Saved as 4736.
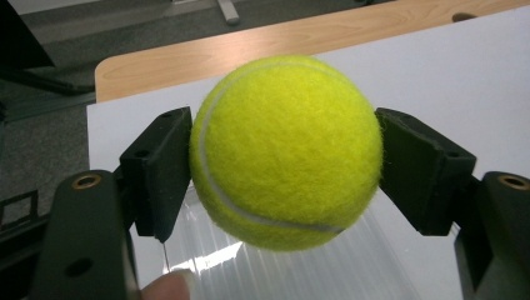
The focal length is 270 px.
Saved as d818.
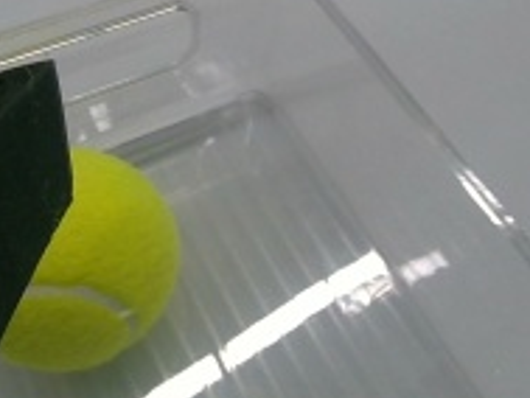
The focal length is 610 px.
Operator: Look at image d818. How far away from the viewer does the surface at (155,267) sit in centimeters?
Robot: About 17.5 centimetres.
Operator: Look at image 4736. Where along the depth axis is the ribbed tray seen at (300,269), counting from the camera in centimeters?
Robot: Close to 20.5 centimetres.
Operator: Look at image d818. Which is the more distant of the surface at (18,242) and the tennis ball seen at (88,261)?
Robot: The tennis ball seen at (88,261), by depth.
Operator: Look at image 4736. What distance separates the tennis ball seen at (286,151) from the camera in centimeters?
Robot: The tennis ball seen at (286,151) sits about 8.2 centimetres away.
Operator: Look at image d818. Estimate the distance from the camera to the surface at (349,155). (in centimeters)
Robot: Roughly 25.8 centimetres.
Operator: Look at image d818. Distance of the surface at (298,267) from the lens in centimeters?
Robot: Roughly 23.0 centimetres from the viewpoint.
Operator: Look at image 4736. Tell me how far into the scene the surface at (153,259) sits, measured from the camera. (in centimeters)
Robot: 20.2 centimetres, roughly.
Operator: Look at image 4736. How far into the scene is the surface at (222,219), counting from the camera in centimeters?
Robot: That's 9.3 centimetres.
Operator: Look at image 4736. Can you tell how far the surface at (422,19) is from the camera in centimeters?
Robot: Around 42.6 centimetres.
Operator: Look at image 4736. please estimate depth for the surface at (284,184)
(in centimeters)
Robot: Somewhere near 8.3 centimetres.
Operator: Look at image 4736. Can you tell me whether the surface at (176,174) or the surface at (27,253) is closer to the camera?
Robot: Going with the surface at (27,253).
